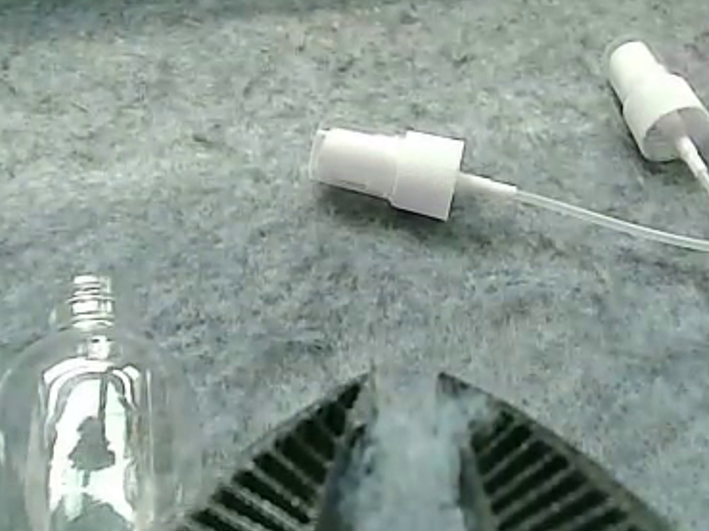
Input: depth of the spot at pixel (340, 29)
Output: 29.6 cm
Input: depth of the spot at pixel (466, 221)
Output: 24.6 cm
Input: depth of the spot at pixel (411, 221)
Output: 24.5 cm
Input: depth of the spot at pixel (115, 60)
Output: 27.8 cm
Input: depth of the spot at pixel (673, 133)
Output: 25.5 cm
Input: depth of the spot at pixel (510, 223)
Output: 24.7 cm
